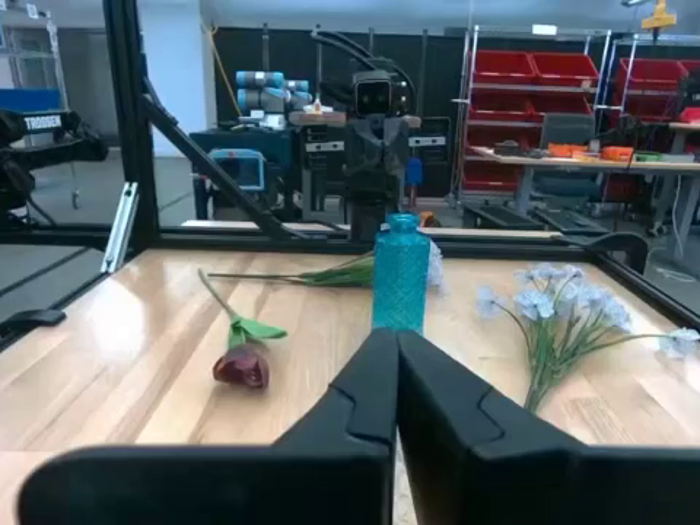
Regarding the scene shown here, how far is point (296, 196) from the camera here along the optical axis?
3.08 metres

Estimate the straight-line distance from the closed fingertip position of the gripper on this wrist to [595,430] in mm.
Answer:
334

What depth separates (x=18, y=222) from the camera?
76.9 cm

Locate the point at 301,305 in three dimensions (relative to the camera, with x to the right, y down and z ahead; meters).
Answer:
(-0.059, 0.052, 0.573)

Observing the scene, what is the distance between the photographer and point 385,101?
0.57 meters

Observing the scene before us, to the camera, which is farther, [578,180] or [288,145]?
[578,180]

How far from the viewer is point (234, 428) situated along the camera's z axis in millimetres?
360

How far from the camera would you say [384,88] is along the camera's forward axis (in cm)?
56.8

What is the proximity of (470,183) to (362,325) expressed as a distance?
404.6cm

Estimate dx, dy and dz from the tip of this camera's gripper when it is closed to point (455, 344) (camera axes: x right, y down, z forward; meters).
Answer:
(0.099, 0.067, 0.381)

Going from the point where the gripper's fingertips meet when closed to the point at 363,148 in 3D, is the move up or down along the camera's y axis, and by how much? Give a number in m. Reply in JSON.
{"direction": "up", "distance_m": 0.153}

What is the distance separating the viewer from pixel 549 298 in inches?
20.16

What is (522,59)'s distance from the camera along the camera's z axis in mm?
4112

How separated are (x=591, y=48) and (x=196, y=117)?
3837 mm

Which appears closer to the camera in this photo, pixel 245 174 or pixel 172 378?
pixel 172 378

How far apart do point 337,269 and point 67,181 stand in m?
5.03

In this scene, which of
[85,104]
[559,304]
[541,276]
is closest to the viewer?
[559,304]

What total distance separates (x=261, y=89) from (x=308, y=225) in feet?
6.79

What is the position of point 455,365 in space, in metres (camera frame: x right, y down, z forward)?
(0.019, 0.019, 0.085)

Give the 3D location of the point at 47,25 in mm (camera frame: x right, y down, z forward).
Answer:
(-2582, -2020, 3992)

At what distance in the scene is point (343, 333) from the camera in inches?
20.11

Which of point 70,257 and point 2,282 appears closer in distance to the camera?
point 2,282

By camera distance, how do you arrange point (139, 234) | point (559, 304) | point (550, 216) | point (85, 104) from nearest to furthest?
point (559, 304)
point (139, 234)
point (550, 216)
point (85, 104)

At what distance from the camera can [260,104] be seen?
273.2 cm

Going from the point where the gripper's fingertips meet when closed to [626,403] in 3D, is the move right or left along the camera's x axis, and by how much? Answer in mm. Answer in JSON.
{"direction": "right", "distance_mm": 226}

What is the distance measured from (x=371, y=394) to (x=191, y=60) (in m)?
5.31

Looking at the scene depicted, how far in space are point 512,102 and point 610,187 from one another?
47.44 inches
